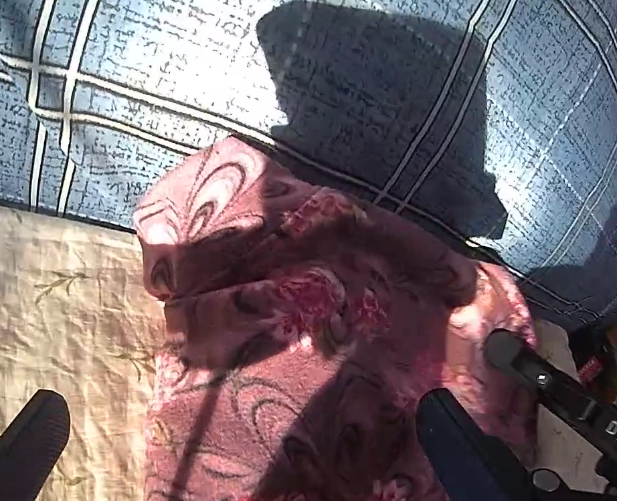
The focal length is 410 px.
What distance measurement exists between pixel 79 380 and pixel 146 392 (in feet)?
0.084

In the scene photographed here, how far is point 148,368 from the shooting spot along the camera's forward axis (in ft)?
0.467

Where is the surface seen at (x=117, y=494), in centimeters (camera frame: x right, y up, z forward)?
(-6.2, -8.3, 11.1)

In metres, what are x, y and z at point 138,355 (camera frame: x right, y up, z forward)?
(-0.063, -0.039, 0.142)

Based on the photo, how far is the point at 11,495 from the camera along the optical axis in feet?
0.184

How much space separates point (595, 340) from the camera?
0.402 metres

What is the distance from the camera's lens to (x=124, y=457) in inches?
4.71

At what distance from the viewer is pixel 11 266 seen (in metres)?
0.127

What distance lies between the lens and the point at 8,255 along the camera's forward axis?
0.423 ft

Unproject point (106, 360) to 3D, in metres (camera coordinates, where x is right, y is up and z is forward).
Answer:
(-0.073, -0.040, 0.133)

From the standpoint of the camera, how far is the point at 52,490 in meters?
0.098

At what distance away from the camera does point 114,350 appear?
137 millimetres

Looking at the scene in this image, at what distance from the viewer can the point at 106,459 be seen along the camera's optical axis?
11.5 centimetres
